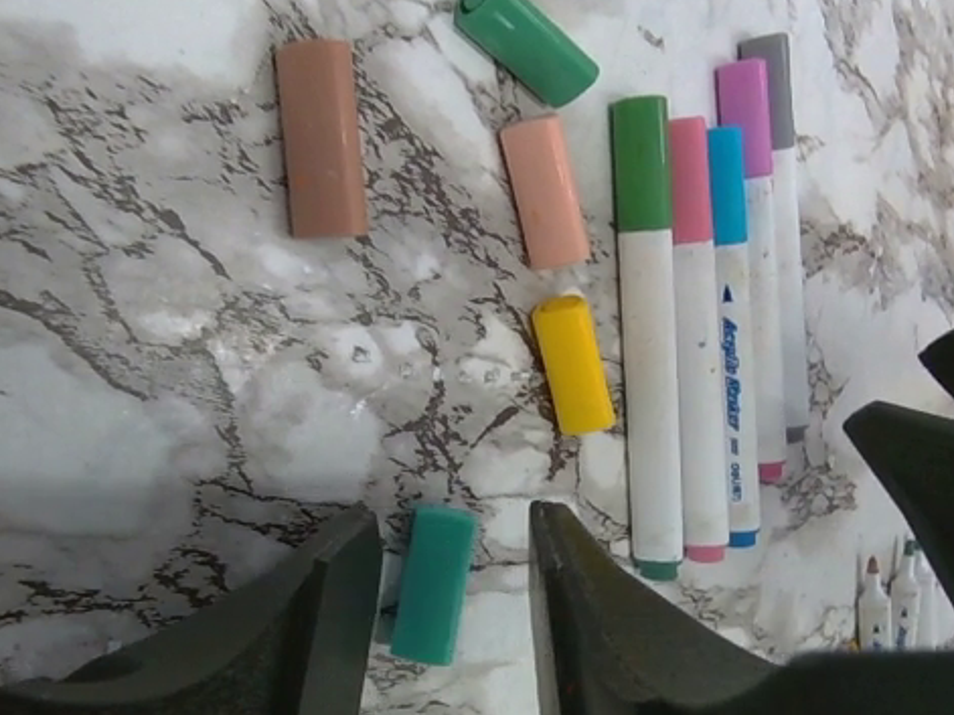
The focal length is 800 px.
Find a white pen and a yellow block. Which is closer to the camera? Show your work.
White pen: at (740, 82), depth ≈ 20.9 cm
Yellow block: at (566, 329), depth ≈ 17.2 cm
Comparison: 17.2 < 20.9
Closer to the camera: yellow block
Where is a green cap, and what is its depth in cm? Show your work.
Position in the image: (641, 159)
Opposite edges: (638, 98), (644, 229)
Apparent size = √((644 - 638)² + (229 - 98)²) = 131 px
Real size ≈ 2.9 cm
Distance from the camera = focal length × real size / apparent size = 800 × 2.9 / 131 = 17.7 cm
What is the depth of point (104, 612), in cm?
12.1
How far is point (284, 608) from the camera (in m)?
0.093
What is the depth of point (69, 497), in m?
0.115
